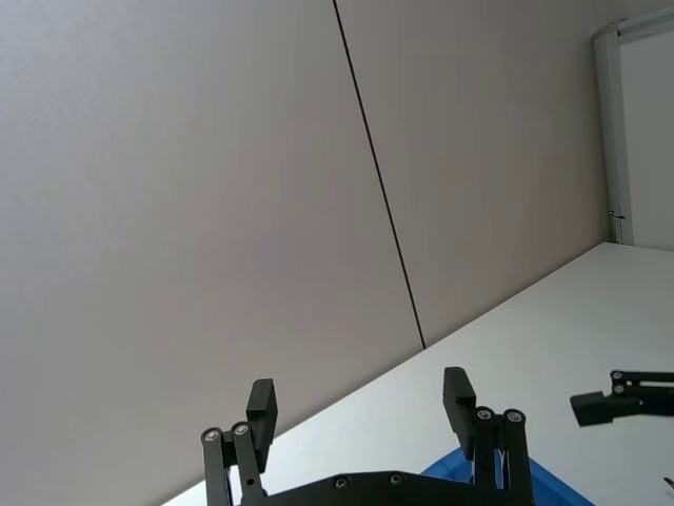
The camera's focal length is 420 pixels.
Looking at this photo, is the spot at (x=185, y=61) or the spot at (x=462, y=330) farther from where the picture was taken? Answer in a sentence.
Answer: The farther one is the spot at (x=462, y=330).
Looking at this photo, is the spot at (x=6, y=171) or the spot at (x=444, y=450) farther from where the picture was taken? Answer in a sentence.
Answer: The farther one is the spot at (x=444, y=450).
Looking at this photo, is the spot at (x=73, y=28) or the spot at (x=230, y=445) farther from where the picture was taken? Answer in a sentence.
Answer: The farther one is the spot at (x=73, y=28).
Looking at this photo, what's the depth of the spot at (x=66, y=195)? Answer in a sentence.
Answer: I'd say 38.8 centimeters.
Straight-line distance, the spot at (x=73, y=28) to the spot at (x=185, y=61)? Answer in a sentence.
Answer: My estimate is 9.7 centimeters.
